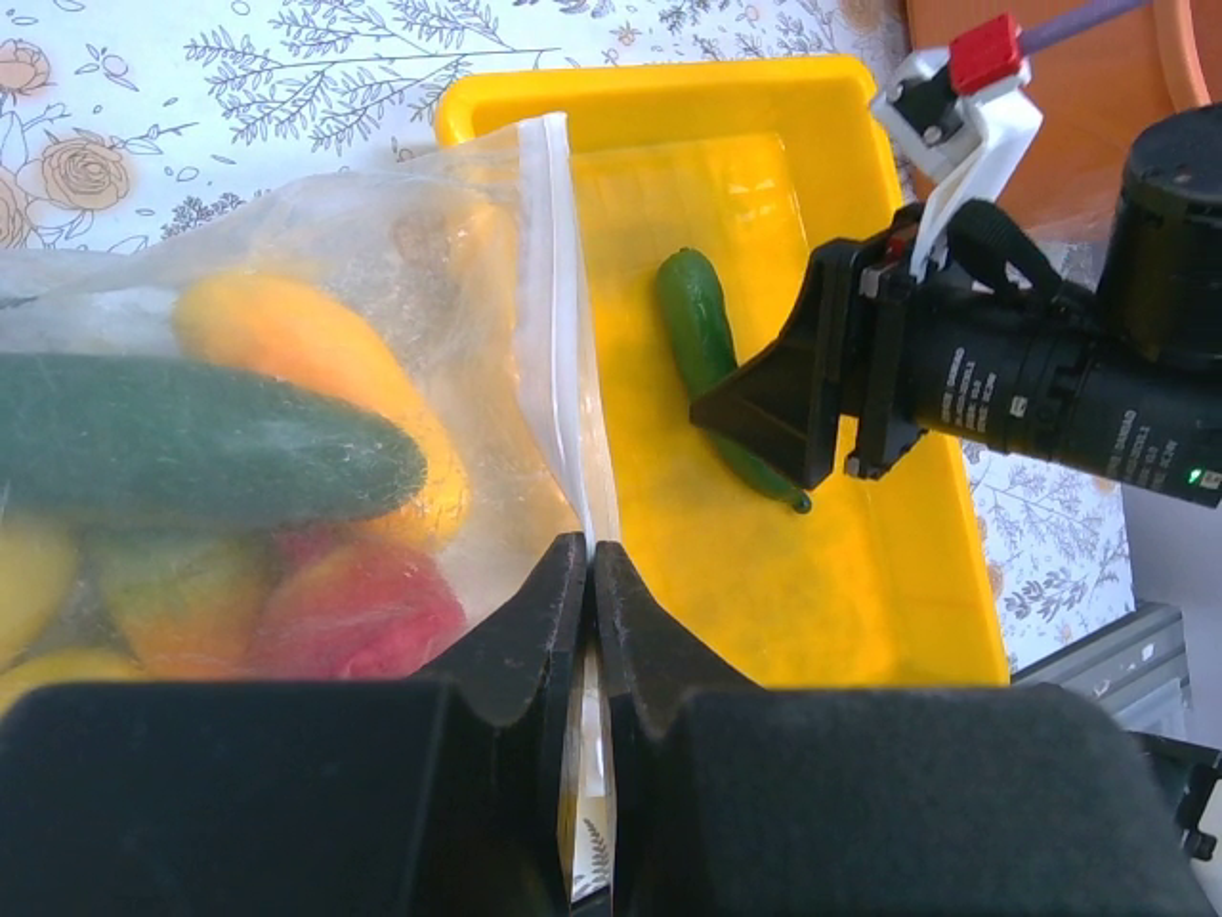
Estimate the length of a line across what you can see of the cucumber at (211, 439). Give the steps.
True size ~ 4.5 cm
Opposite edges: (208, 528), (214, 368)
Size in the image = sqrt((214 - 208)**2 + (528 - 368)**2) = 160 px
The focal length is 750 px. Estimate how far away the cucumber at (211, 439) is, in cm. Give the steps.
Distance = focal length * true size / size in the image = 750 * 4.5 / 160 = 21.1 cm
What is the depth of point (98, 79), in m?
0.275
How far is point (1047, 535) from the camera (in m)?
0.566
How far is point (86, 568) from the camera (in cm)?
21.6
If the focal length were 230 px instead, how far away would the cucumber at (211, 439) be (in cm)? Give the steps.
Distance = focal length * true size / size in the image = 230 * 4.5 / 160 = 6.5 cm
